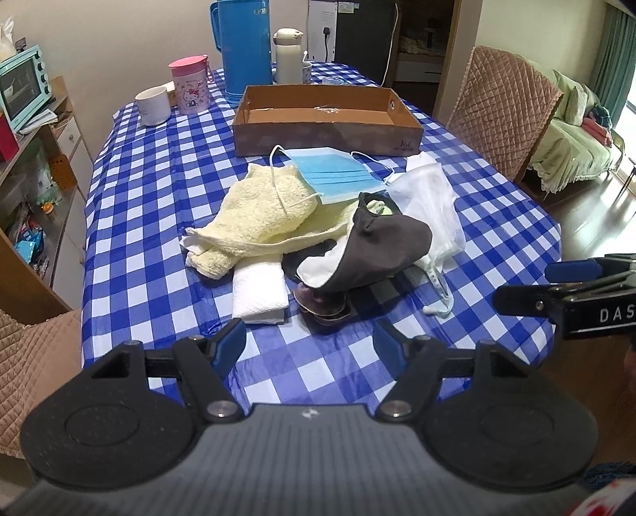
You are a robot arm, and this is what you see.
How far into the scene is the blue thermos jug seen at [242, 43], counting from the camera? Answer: Maybe 0.559 metres.
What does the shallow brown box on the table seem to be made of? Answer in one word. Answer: Cardboard
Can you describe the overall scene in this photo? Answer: A table with a checkered cover stands in a home, with a pile of cloth items in the middle and a shallow box behind them. Drinkware sits toward the far end, and there are quilted chairs around the table. Dark gripper parts show at the bottom of the view.
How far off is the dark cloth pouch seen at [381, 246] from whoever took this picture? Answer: Looks like 0.286 metres.
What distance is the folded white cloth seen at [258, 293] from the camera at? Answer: Its depth is about 0.301 metres.
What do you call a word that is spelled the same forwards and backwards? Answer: A word that reads the same in both directions is called a palindrome.
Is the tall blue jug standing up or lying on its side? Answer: Standing upright
